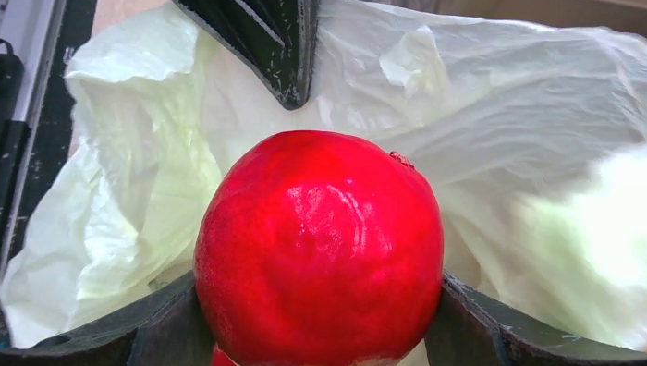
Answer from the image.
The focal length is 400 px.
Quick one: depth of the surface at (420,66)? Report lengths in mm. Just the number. 160
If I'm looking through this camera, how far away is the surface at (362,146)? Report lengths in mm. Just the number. 108
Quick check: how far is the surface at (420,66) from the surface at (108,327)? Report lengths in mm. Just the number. 137
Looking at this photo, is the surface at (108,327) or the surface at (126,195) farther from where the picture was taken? surface at (126,195)
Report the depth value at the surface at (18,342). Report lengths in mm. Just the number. 213
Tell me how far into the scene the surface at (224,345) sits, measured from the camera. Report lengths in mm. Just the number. 102
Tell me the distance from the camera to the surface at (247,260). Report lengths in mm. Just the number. 95
